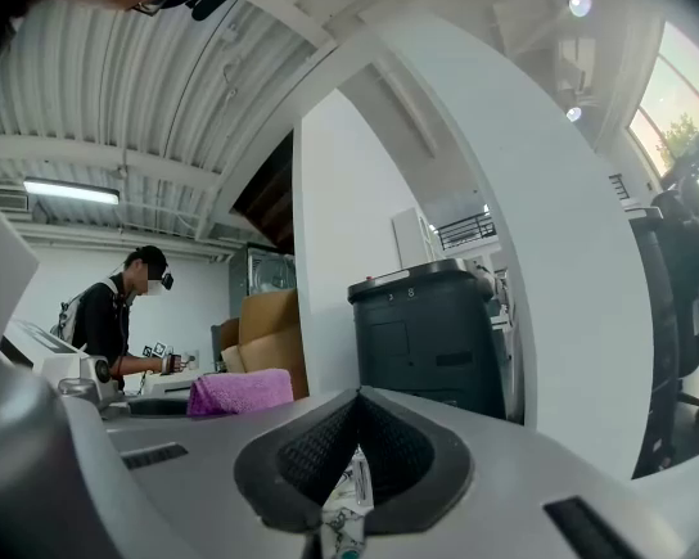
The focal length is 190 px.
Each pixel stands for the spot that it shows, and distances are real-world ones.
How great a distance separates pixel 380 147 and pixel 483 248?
386.3 centimetres

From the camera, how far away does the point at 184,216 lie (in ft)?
7.28

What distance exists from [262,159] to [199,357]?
2867mm

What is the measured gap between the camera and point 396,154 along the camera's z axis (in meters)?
4.62

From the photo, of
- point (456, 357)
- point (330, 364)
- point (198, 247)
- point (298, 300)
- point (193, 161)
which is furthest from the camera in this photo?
point (198, 247)

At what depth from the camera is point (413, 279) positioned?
633mm

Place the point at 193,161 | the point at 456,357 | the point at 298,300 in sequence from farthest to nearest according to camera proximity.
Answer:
the point at 193,161
the point at 298,300
the point at 456,357

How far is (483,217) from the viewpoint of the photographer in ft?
15.75

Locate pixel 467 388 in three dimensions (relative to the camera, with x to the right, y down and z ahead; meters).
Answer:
(0.379, 0.348, 0.510)

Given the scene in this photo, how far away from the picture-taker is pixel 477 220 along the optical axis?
4888mm

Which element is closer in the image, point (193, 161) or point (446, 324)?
point (446, 324)

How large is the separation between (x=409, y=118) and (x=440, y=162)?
4.982 feet

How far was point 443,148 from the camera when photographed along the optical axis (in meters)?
4.38

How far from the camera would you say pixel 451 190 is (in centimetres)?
501.8

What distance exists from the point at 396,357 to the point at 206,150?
2364 millimetres

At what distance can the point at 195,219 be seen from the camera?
7.614 ft

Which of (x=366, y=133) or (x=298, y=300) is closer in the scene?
(x=298, y=300)

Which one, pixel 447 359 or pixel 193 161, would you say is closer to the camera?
pixel 447 359

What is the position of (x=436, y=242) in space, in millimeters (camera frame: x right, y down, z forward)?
(1033, -456, 2193)

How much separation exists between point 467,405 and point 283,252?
1.88 m

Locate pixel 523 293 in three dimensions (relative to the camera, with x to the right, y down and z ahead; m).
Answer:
(0.284, 0.019, 0.251)

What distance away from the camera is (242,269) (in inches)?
64.24

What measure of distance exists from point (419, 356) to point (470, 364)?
0.565ft
